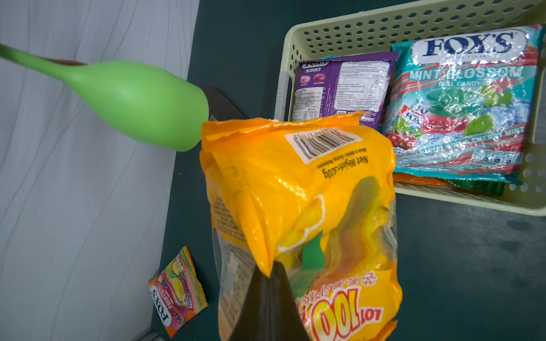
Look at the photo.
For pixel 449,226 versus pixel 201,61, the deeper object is pixel 201,61.
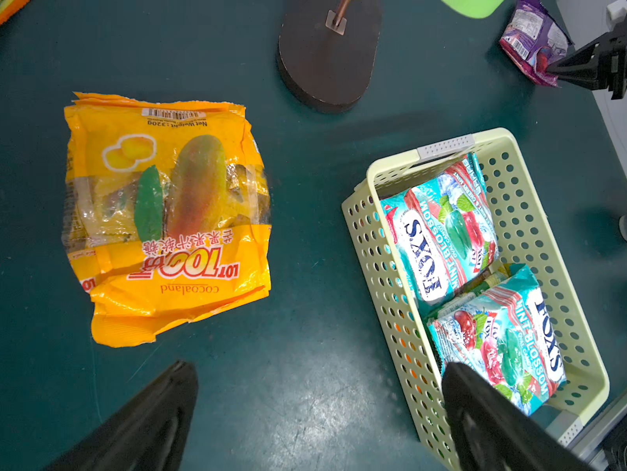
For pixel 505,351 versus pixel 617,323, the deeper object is pixel 617,323.
